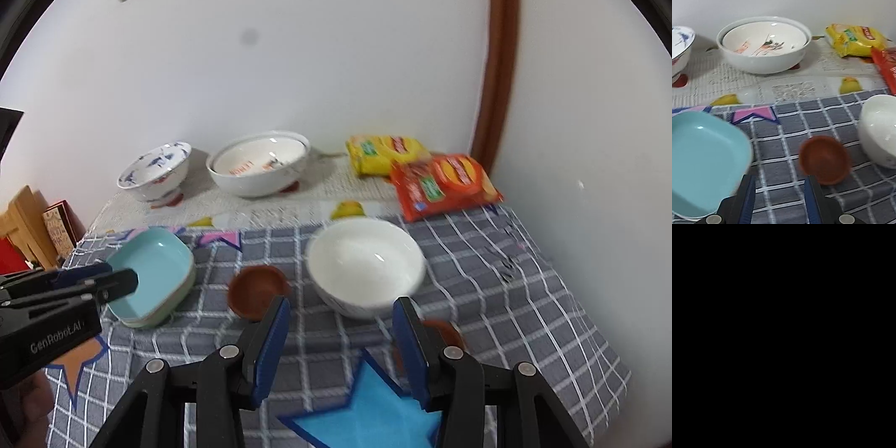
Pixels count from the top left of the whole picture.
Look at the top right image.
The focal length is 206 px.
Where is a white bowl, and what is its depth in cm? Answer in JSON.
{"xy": [894, 131], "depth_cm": 30.4}
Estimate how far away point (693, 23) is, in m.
0.421
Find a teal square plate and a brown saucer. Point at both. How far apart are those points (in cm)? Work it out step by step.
Teal square plate: at (694, 163), depth: about 26.4 cm
Brown saucer: at (824, 159), depth: about 28.2 cm
Difference in the image plane: about 18.1 cm
Depth difference = 28.2 - 26.4 = 1.8 cm
Total distance = sqrt(difference in the image plane^2 + depth difference^2) = sqrt(18.1^2 + 1.8^2) = 18.2 cm
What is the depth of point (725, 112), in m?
0.332
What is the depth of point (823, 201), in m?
0.089
